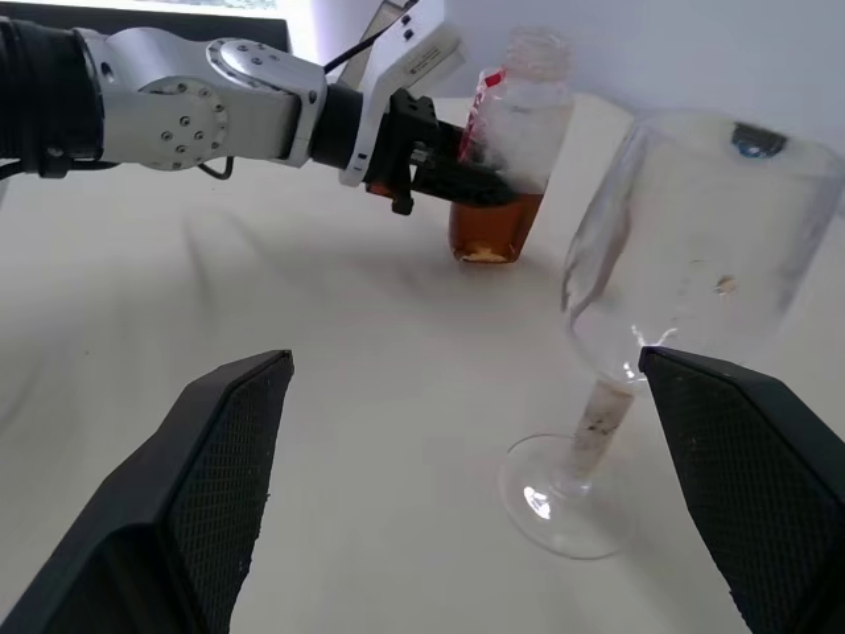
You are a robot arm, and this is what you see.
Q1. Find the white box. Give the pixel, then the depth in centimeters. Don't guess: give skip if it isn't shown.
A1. skip

